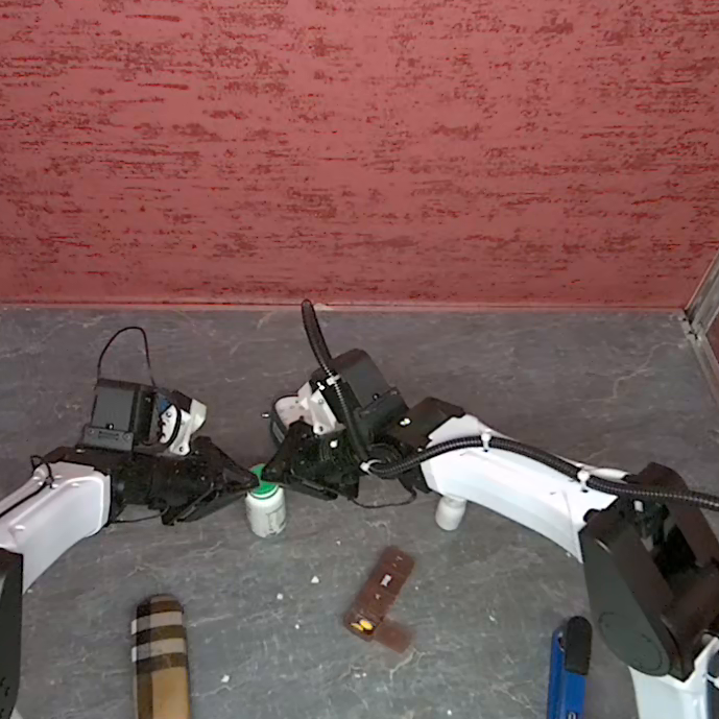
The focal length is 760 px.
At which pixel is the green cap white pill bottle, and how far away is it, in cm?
(268, 513), 93.5 cm
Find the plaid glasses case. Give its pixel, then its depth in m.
(161, 622), 0.874 m
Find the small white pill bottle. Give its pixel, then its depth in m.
(449, 511), 0.966 m
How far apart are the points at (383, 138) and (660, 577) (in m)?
0.690
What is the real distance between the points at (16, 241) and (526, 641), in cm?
93.2
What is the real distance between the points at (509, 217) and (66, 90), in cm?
64.2
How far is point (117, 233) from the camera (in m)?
1.159
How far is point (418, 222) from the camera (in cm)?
112.8
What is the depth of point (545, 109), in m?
0.984
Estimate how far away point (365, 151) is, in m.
1.037
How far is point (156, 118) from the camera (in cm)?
100.1
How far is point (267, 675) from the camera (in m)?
0.873
